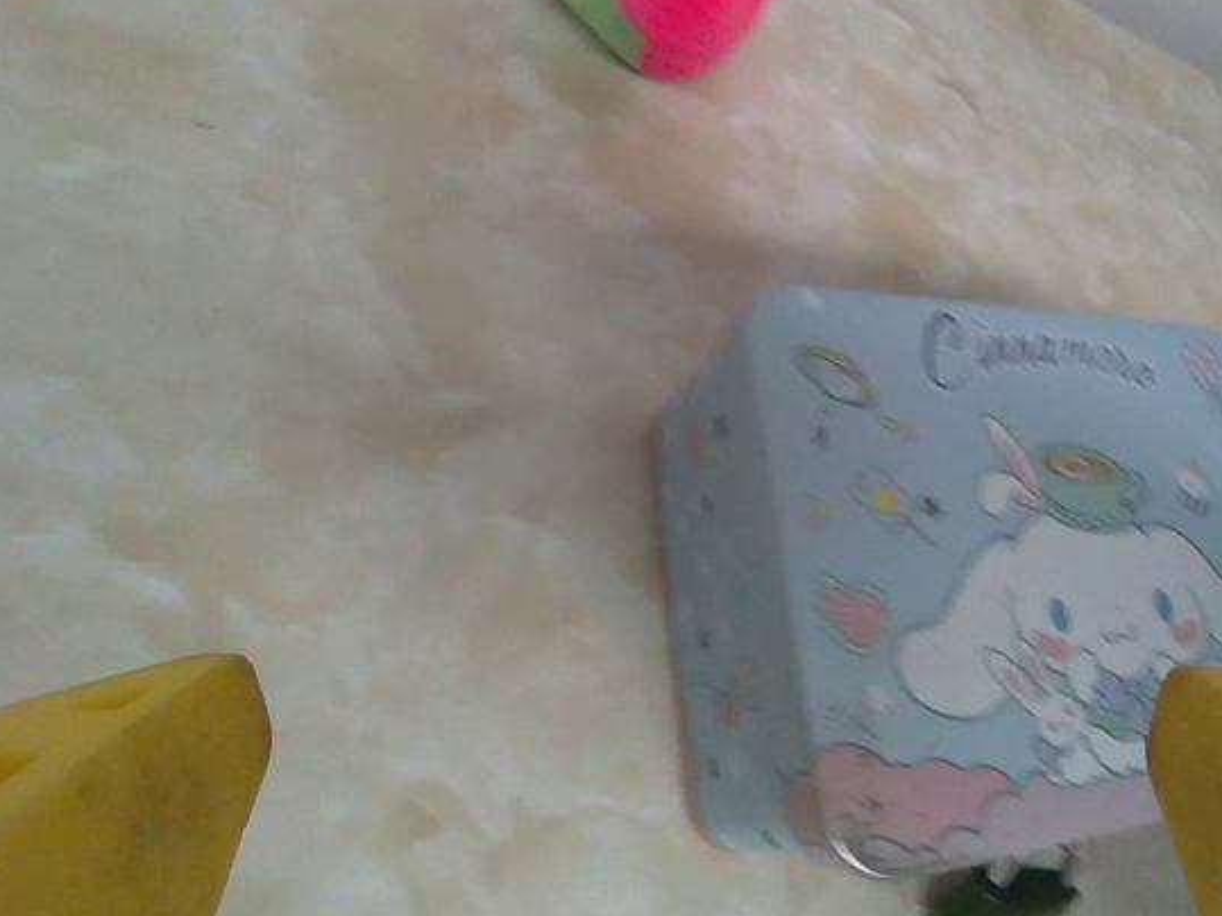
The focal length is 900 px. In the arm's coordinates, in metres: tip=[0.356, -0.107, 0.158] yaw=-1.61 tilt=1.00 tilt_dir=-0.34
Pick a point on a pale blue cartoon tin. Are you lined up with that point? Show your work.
Pale blue cartoon tin: at (955, 522)
Spot straight below the gripper: (450, 783)
Error right in the image ≈ 0.095 m
Error up in the image ≈ 0.055 m
Image right, in the arm's axes = (cos(yaw), sin(yaw)) = (cos(-1.61), sin(-1.61)) = (-0.039, -0.999)
Image up, in the arm's axes = (-sin(yaw), cos(yaw)) = (0.999, -0.039)
Move = error right · image right + error up · image up = 0.095 · (-0.039, -0.999) + 0.055 · (0.999, -0.039) = (0.051, -0.097) m
New position = tip + move = (0.356, -0.107) + (0.051, -0.097) = (0.407, -0.204) m
Length of the move = √(0.051² + (-0.097)²) = 0.110 m
Lined up (within 0.02 m)? 0.110 ≥ 0.02, so no
